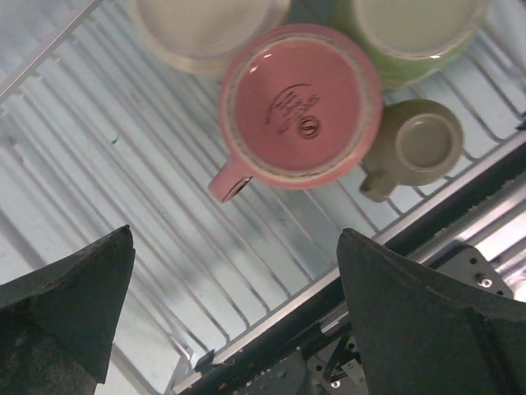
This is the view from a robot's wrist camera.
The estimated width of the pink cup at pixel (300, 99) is 83 millimeters.
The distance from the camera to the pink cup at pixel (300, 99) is 185 millimeters.
